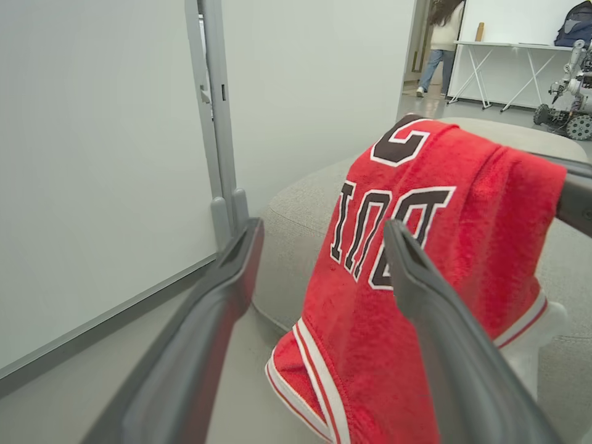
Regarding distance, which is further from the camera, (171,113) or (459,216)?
(171,113)

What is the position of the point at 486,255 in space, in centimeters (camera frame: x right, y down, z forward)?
(9.4, 1.7, 14.2)

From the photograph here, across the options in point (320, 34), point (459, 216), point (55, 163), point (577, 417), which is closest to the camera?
point (459, 216)

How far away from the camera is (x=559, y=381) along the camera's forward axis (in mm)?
302

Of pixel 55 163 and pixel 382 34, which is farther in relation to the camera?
pixel 382 34

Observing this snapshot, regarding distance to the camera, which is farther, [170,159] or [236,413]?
[170,159]

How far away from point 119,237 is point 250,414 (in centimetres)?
42.5

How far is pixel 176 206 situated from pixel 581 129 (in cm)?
328.8

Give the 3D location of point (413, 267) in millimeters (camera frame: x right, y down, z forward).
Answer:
(33, 13, 83)

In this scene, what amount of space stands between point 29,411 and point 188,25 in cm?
77.8

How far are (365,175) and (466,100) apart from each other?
4.212 meters

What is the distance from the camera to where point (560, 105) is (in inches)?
99.91

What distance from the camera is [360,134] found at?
3.977 ft

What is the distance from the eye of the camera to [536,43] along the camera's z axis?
2806 millimetres

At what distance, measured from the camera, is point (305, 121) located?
928 millimetres

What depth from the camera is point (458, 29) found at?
3.241 meters

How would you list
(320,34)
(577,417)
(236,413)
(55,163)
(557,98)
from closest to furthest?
(577,417) → (55,163) → (236,413) → (320,34) → (557,98)

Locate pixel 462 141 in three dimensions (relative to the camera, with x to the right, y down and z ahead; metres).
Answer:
(0.091, -0.044, 0.156)

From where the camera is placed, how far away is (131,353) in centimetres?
66.1

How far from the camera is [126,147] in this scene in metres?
0.575

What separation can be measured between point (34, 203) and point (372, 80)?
109.2 cm

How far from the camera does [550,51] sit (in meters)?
2.736

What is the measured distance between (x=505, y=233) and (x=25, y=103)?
61.3 centimetres
